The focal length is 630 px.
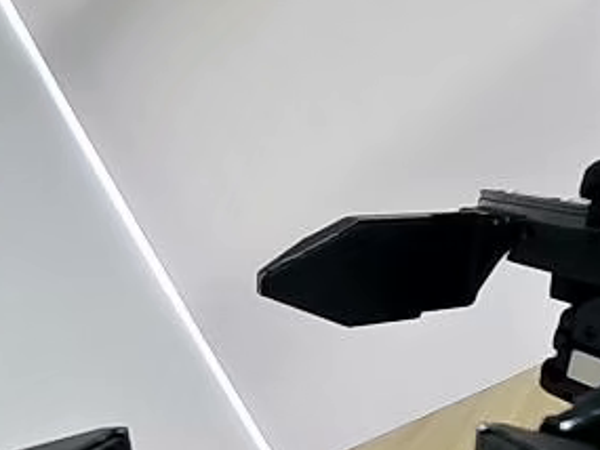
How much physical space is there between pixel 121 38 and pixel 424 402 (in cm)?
69.6

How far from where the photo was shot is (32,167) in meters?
0.993

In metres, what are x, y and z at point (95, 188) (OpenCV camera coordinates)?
(-0.331, -0.056, 1.062)

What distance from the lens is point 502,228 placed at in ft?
0.679

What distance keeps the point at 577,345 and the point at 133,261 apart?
36.37 inches

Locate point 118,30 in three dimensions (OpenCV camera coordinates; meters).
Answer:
(-0.269, -0.278, 1.026)

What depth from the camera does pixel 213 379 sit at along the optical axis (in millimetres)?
1012

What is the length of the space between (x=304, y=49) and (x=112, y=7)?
31.4cm

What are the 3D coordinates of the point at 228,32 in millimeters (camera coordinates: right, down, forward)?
(-100, -256, 959)

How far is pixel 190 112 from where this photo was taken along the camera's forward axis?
0.989 meters

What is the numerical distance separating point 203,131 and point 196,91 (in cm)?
5.5

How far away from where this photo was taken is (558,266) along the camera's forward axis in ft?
0.648

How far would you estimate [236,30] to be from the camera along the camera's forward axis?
95.3 centimetres

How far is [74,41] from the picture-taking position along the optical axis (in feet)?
3.472

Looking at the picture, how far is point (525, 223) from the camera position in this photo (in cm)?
20.8

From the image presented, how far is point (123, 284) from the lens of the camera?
1.005 metres
